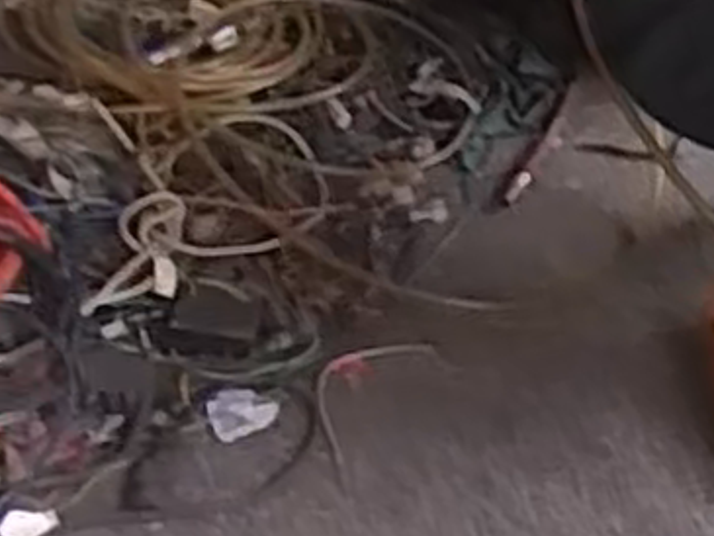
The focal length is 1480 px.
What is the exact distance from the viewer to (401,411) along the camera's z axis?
1.17 metres

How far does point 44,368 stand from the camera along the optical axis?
1.13 m

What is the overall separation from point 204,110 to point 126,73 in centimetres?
9.1

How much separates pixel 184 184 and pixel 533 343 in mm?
339

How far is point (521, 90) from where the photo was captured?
159.2 cm

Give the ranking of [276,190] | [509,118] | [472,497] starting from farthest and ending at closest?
[509,118] → [276,190] → [472,497]

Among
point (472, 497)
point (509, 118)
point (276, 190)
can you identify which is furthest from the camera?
point (509, 118)

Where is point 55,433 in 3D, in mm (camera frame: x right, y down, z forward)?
(-218, 121, 1131)

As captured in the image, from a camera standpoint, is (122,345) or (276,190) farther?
(276,190)

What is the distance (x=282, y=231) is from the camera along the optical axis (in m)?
1.28

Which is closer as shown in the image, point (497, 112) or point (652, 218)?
point (652, 218)

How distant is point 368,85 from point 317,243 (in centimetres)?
23.8

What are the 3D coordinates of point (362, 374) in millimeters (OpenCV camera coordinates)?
(6, 85, 1196)

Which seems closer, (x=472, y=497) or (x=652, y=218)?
(x=472, y=497)

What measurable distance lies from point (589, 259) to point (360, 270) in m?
0.22

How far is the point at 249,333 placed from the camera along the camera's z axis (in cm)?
121.7

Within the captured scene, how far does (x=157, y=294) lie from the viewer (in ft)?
4.04

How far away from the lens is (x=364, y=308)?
1.24 meters

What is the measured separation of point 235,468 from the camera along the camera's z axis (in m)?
1.14

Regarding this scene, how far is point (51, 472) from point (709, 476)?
19.07 inches

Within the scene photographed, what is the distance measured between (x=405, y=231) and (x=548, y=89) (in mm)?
338

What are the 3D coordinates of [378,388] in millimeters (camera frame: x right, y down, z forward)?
(18, 96, 1190)

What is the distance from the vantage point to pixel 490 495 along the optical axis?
1.10m
